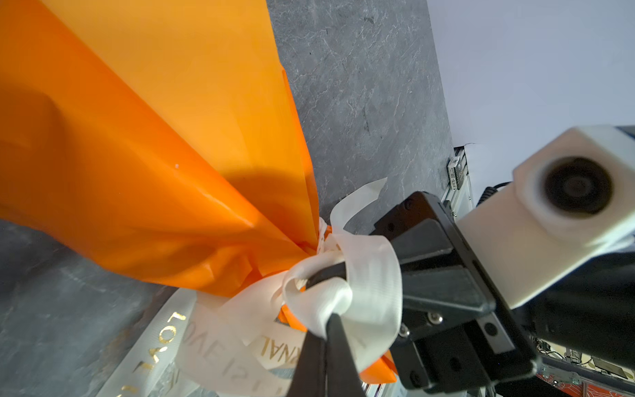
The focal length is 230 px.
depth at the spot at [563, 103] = 49.6 centimeters
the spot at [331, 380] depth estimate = 6.4 centimeters
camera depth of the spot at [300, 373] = 6.5 centimeters
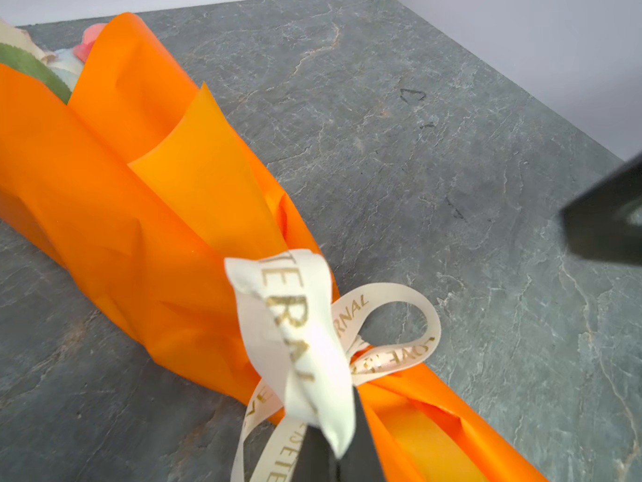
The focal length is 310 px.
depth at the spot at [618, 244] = 8.2 centimeters
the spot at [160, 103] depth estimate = 22.4 centimeters
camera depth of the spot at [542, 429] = 23.8 centimeters
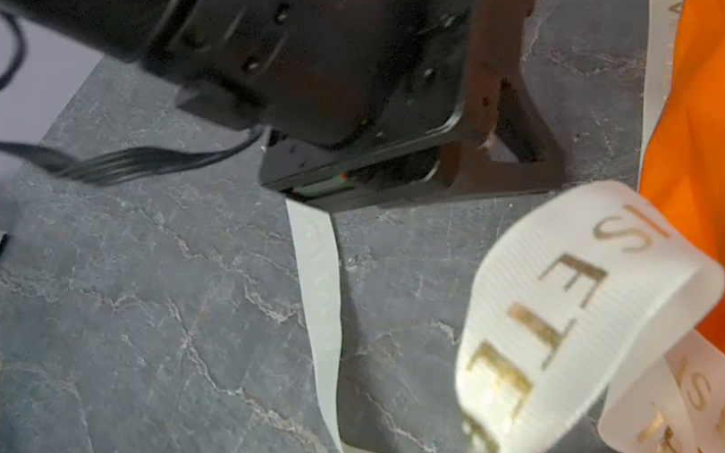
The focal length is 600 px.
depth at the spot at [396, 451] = 25.9 centimeters
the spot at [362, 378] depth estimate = 28.0 centimeters
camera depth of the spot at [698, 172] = 16.1 centimeters
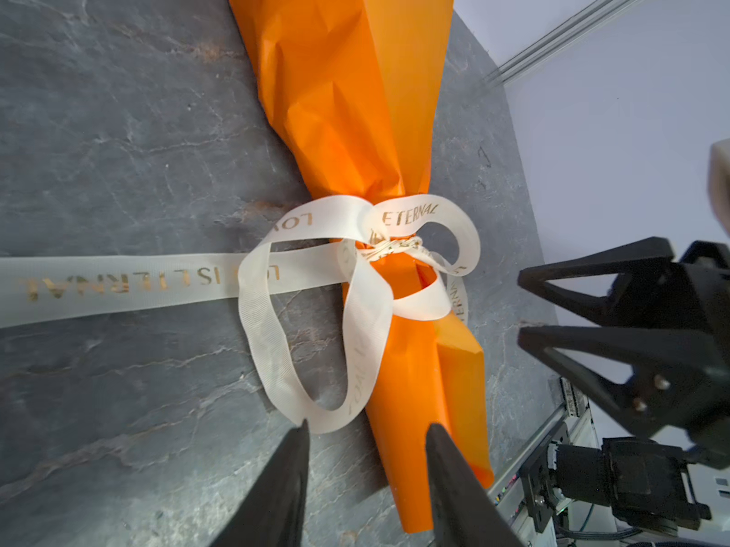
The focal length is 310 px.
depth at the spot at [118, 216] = 14.5 centimeters
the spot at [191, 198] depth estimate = 17.1 centimeters
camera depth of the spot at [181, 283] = 15.9 centimeters
